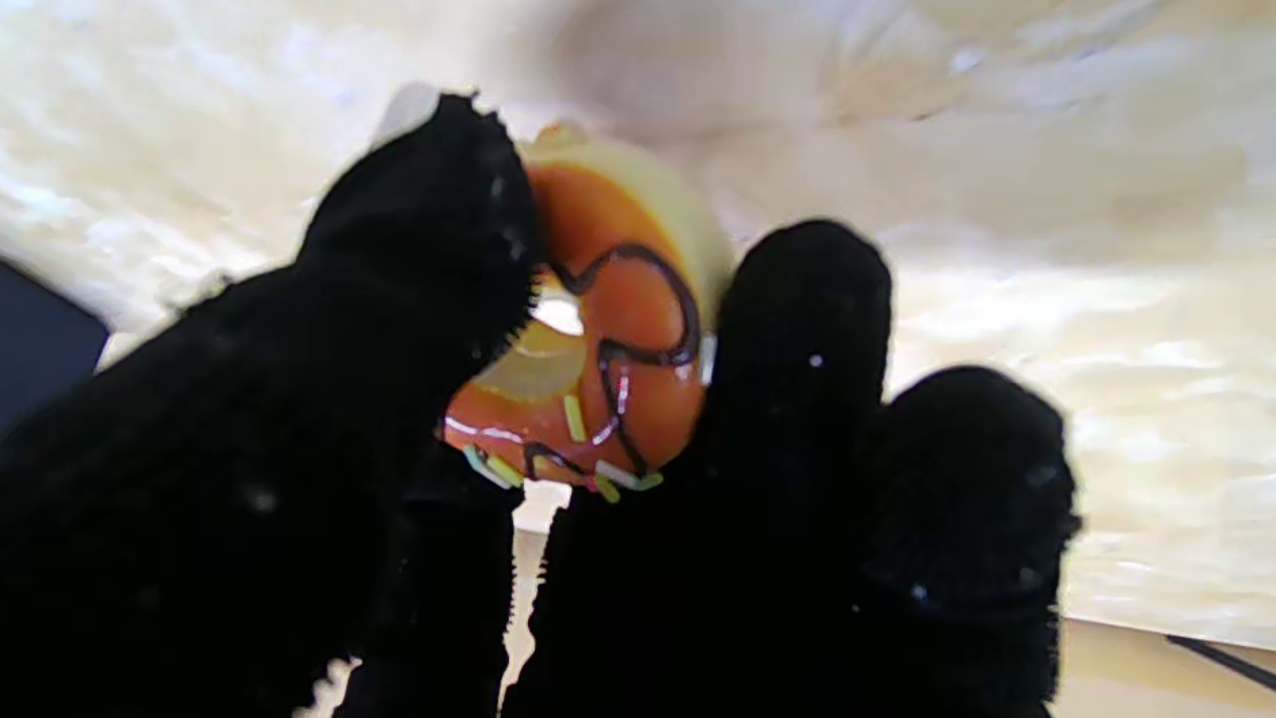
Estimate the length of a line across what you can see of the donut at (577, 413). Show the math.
Real span ≈ 5.2 cm
Edge pixels: (554, 480), (646, 152)
Apparent span = √((646 − 554)² + (480 − 152)²) = 341 px
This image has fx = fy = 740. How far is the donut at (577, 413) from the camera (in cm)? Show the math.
Depth = focal length × real span / apparent span = 740 × 5.2 / 341 = 11.3 cm
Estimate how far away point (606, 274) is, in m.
0.106
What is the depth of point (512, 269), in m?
0.092
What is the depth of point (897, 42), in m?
0.091
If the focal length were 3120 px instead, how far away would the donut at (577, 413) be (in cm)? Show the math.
Depth = focal length × real span / apparent span = 3120 × 5.2 / 341 = 47.6 cm
